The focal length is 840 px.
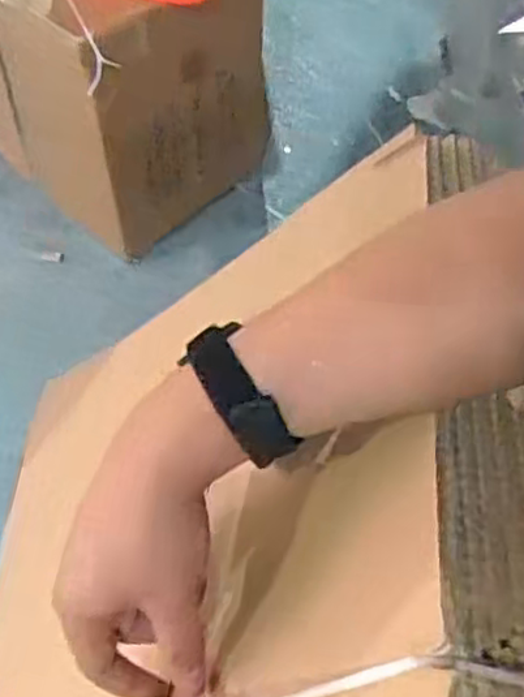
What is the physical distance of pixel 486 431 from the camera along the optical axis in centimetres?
43.4

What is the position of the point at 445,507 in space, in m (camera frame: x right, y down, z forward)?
(0.085, 0.073, 0.386)

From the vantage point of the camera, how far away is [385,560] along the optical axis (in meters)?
0.395

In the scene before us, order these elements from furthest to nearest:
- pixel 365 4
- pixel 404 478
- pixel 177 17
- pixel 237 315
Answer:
pixel 365 4 > pixel 177 17 > pixel 237 315 > pixel 404 478

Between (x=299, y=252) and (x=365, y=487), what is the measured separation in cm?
21.6

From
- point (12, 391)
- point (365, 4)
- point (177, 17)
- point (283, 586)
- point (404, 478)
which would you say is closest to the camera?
point (404, 478)

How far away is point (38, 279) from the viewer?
39.22 inches

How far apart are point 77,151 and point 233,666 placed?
0.634 meters

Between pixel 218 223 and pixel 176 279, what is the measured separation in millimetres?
84

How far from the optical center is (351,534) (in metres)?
0.419

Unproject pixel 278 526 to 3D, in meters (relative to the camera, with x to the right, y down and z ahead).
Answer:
(0.009, 0.097, 0.460)

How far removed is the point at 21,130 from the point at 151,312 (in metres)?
0.251

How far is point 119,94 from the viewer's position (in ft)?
2.722

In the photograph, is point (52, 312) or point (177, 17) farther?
point (52, 312)

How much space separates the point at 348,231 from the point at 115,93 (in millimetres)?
385

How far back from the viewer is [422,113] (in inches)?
45.08

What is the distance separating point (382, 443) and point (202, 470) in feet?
0.294

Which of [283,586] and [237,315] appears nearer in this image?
[283,586]

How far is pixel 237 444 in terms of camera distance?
0.399 meters

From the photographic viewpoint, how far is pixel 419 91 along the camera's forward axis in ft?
3.919

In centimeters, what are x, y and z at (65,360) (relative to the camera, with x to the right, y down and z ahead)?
(-21.7, 1.2, 95.1)

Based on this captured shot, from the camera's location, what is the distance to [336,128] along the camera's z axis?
1.132m

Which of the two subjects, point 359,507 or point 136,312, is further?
point 136,312
